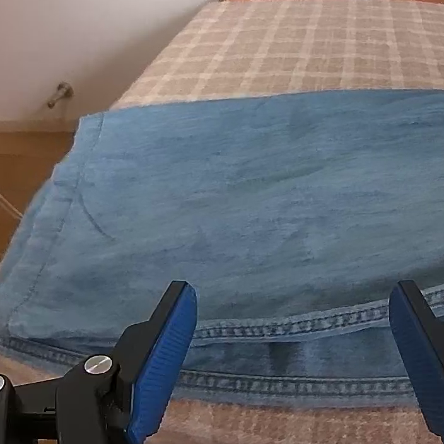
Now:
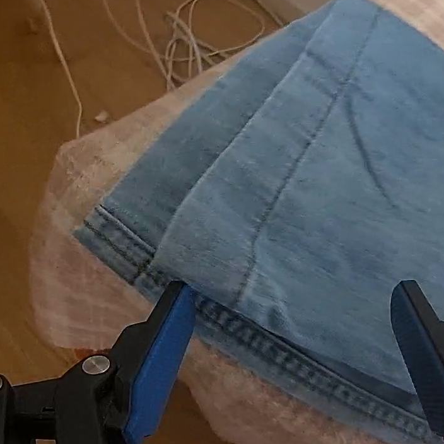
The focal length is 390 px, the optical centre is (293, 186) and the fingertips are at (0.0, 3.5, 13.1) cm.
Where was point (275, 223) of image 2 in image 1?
[39, 288]
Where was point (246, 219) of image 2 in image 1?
[23, 294]
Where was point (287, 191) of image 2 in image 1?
[45, 269]
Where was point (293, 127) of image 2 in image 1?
[46, 233]
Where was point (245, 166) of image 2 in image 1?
[23, 269]
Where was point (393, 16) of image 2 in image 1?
[118, 110]
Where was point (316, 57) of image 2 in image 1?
[57, 183]
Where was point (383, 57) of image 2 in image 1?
[104, 149]
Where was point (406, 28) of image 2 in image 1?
[128, 111]
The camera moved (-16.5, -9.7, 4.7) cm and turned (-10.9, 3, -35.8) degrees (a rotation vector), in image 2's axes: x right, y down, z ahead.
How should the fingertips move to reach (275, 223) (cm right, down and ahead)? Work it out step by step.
Same point in image 1: (39, 288)
Lens distortion: too large to triangulate
Estimated depth ~ 15.0 cm
Right of the camera = (x - centre x) * depth / focal length = (275 - 293) * 15.0 / 390 = -0.7 cm
Down from the camera = (y - centre y) * depth / focal length = (223 - 186) * 15.0 / 390 = 1.4 cm
From the fingertips = (right, down, depth) - fingertips = (-0.7, 1.4, 15.0) - (0.0, 3.5, 13.1) = (-0.7, -2.1, 1.9) cm
If I closed now, would that point be between the fingertips? no
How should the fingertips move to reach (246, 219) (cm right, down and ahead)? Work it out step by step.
Same point in image 1: (23, 294)
Lens distortion: too large to triangulate
Estimated depth ~ 14.7 cm
Right of the camera = (x - centre x) * depth / focal length = (246 - 293) * 14.7 / 390 = -1.8 cm
Down from the camera = (y - centre y) * depth / focal length = (219 - 186) * 14.7 / 390 = 1.2 cm
From the fingertips = (right, down, depth) - fingertips = (-1.8, 1.2, 14.7) - (0.0, 3.5, 13.1) = (-1.8, -2.3, 1.6) cm
If I closed now, would that point be between the fingertips? no
